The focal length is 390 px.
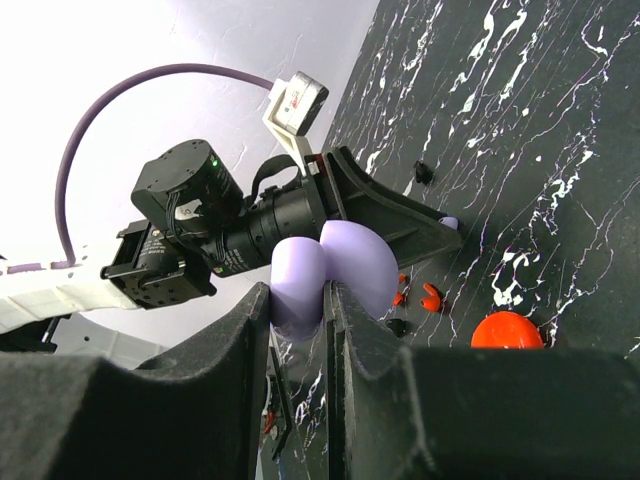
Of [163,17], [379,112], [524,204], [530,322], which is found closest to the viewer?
[530,322]

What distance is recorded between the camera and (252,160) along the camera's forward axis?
2.594 ft

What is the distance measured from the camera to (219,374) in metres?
0.063

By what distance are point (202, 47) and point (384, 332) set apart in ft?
2.440

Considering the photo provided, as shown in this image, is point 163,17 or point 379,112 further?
point 163,17

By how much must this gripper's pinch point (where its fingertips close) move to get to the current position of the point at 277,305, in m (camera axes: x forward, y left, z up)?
(-0.017, 0.006, -0.004)

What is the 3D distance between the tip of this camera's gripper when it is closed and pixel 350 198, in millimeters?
149

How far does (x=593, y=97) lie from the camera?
0.255 meters

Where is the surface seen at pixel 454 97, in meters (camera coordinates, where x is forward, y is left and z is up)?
(0.404, -0.138, 0.151)

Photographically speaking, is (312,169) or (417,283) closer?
(312,169)

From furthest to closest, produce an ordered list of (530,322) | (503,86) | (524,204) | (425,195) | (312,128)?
(312,128), (425,195), (503,86), (524,204), (530,322)

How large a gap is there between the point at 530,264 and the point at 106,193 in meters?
0.745

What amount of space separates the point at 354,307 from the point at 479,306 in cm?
21.6

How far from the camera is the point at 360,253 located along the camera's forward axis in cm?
14.9

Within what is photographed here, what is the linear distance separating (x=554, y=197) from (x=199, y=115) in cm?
64.7

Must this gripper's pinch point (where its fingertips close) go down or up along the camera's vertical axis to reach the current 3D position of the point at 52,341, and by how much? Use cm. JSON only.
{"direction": "down", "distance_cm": 9.8}

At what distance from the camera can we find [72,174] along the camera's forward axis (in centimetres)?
72.4

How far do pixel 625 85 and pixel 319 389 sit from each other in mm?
432

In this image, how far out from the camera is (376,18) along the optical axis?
706mm

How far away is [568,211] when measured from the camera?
0.249 m

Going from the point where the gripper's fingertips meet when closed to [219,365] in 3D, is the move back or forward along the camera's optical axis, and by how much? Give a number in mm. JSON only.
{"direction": "back", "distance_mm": 81}

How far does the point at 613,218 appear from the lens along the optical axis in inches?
8.73

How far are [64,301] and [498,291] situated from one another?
0.386 metres

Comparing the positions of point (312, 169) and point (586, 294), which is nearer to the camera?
point (586, 294)

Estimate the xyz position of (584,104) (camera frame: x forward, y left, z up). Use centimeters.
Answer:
(26.0, -17.6, 9.3)

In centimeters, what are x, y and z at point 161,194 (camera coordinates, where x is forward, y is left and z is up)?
(27.4, 11.1, 3.4)

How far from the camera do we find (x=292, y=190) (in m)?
0.317
